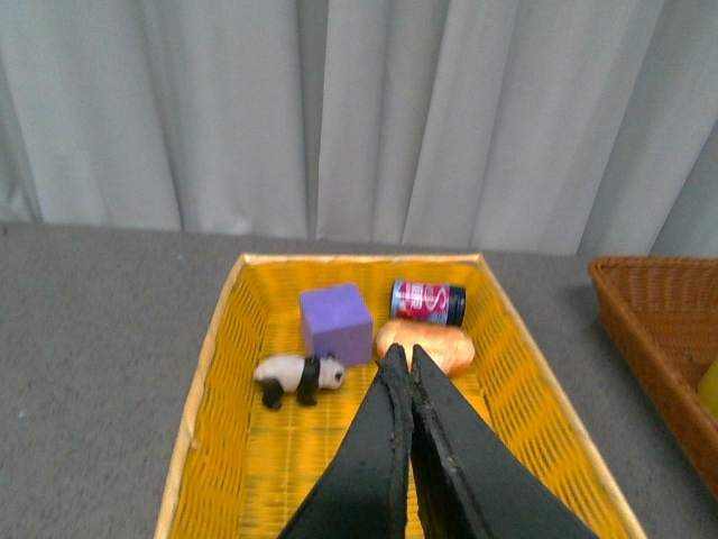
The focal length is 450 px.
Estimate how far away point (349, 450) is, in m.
0.067
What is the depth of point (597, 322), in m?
0.537
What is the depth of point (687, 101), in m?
0.548
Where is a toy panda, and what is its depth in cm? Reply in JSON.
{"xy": [287, 373], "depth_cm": 38.5}
